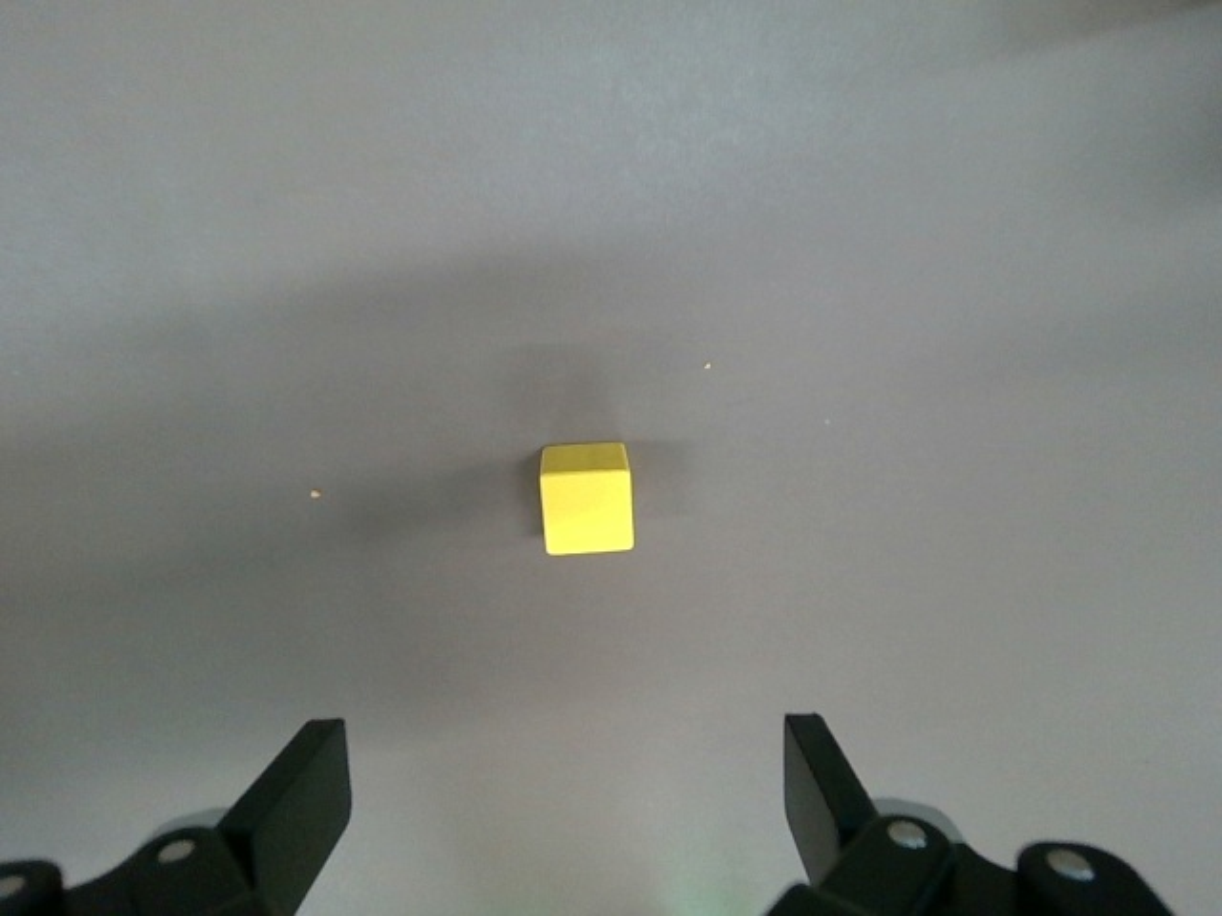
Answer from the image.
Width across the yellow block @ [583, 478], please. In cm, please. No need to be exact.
5 cm
